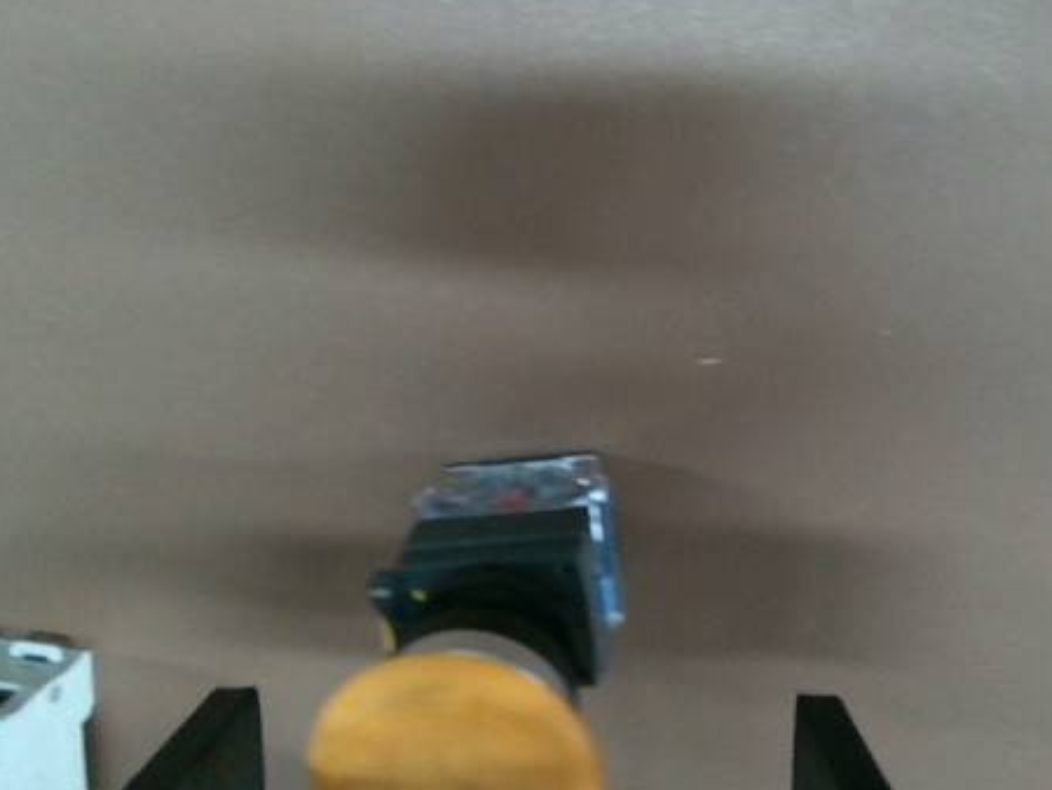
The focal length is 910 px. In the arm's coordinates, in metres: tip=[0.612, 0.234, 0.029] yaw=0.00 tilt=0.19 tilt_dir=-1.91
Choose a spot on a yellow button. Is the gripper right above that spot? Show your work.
Yellow button: pixel (458, 784)
Going straight down, the gripper lands at: (536, 718)
Offset right in the image ~ -0.005 m
Offset up in the image ~ 0.021 m, after correcting for the viewing angle (in raw pixels, the point is below the landing spot)
Image right, in the arm's axes = (cos(yaw), sin(yaw)) = (cos(0.00), sin(0.00)) = (1.000, 0.000)
Image up, in the arm's axes = (-sin(yaw), cos(yaw)) = (0.000, 1.000)
Move = offset right * image right + offset up * image up = -0.005 * (1.000, 0.000) + 0.021 * (0.000, 1.000) = (-0.005, 0.021) m
New position = tip + move = (0.612, 0.234) + (-0.005, 0.021) = (0.607, 0.255) m
Length of the move = sqrt((-0.005)**2 + 0.021**2) = 0.022 m
Lined up (within 0.02 m)? 0.022 >= 0.02, so no
